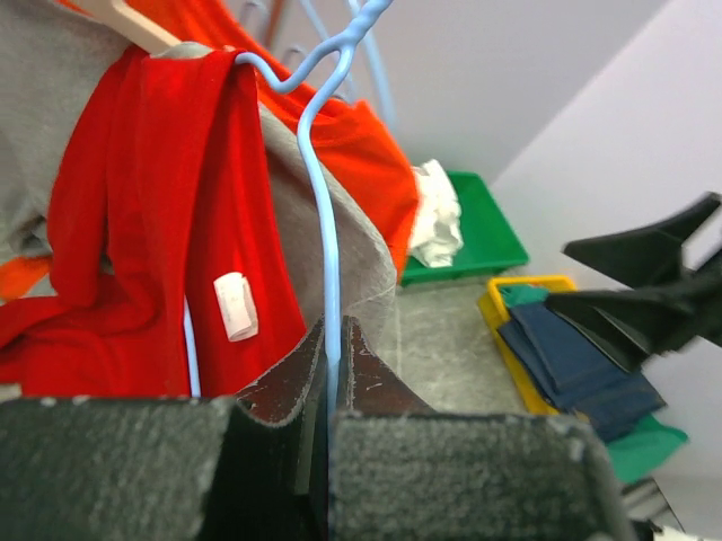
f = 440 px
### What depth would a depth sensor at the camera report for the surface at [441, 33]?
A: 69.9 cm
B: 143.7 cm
A: 69.9 cm

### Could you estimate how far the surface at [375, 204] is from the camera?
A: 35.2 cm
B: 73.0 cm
A: 35.2 cm

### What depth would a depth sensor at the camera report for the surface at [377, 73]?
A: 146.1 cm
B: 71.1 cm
B: 71.1 cm

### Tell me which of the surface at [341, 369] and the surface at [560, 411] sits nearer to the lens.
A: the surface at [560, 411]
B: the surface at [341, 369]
B: the surface at [341, 369]

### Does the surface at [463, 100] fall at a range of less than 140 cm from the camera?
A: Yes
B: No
A: Yes

